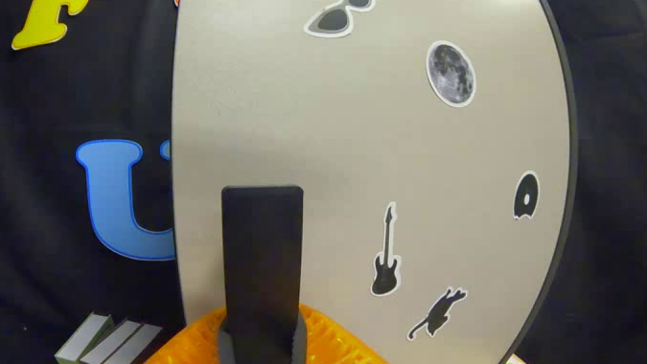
Prompt: Taking the dark handle at pixel [262, 277] as the reference, how far behind it is the cabinet door at pixel [356, 133] in depth? Reply in plain English.
Response: 1.8 inches, approximately.

Prompt: What's the range from the camera to the point at [435, 210]? Reply in plain English.
Response: 7.1 inches from the camera.

Prompt: is the point at [501, 168] behind the point at [268, 130] depth-wise
Response: yes

Prompt: What's the length of the vector from the dark handle at pixel [262, 277] to the cabinet door at pixel [356, 133]? Reply in plain English.
Response: Around 3.7 inches.

Prompt: What distance is the point at [268, 53] from the camera at? Reply in plain English.
Response: It's 5.7 inches away.

Prompt: Range to the point at [466, 96]? Reply in plain English.
Response: It's about 7.2 inches away.

Prompt: At what distance from the camera does the point at [164, 11] appear? Reply in plain English.
Response: That's 22.5 inches.

